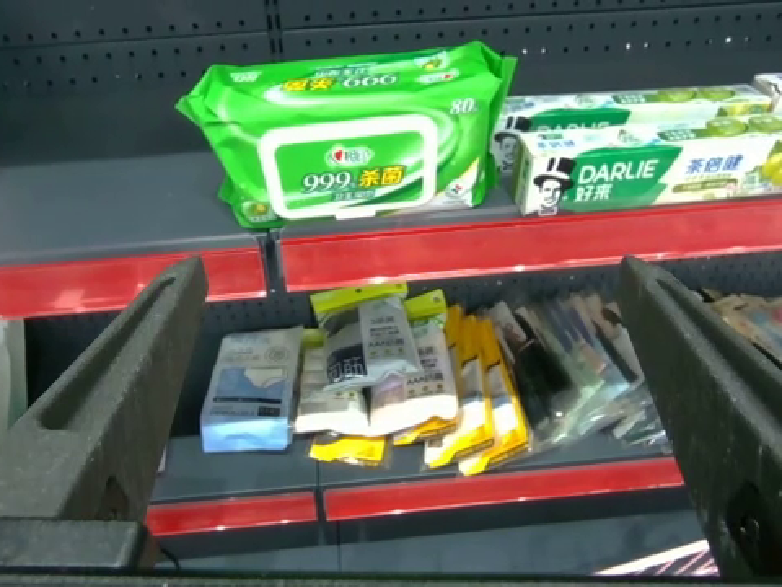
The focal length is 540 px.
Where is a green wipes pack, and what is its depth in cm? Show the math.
Location: (347, 136)
Endpoints: (214, 149), (493, 124)
Apparent size = sqrt((493 - 214)^2 + (149 - 124)^2) = 280 px
Physical size ≈ 18.1 cm
Depth = focal length * physical size / apparent size = 540 * 18.1 / 280 = 34.9 cm
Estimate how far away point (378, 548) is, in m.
0.96
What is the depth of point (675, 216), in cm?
41.5
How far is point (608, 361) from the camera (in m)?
0.77
